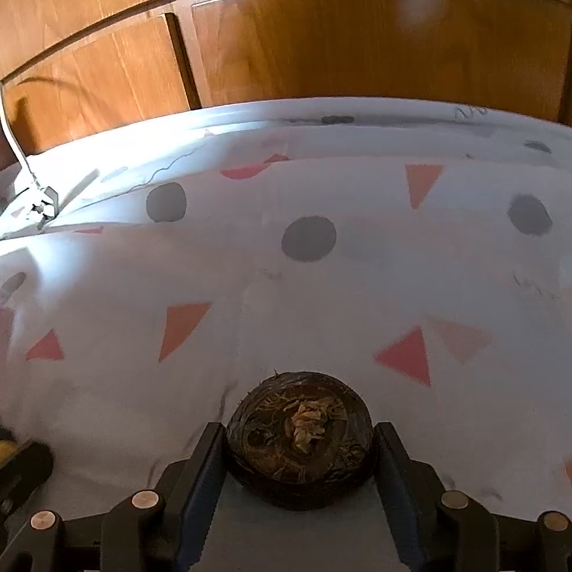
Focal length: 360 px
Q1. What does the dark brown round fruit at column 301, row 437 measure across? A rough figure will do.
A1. 2 in, roughly.

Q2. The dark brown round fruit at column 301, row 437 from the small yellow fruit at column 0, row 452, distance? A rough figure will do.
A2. 5 in

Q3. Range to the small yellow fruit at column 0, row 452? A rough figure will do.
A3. That's 4 in.

